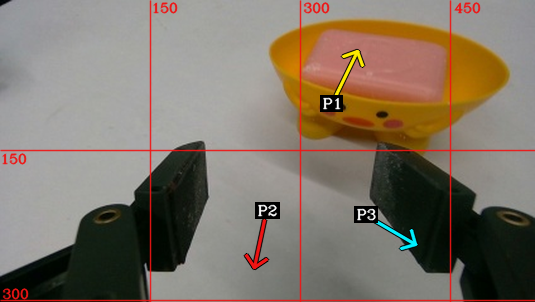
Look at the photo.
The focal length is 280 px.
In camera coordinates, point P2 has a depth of 15.2 cm.
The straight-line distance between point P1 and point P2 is 13.8 cm.
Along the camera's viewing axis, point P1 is 16.0 cm out.
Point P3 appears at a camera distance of 7.9 cm.
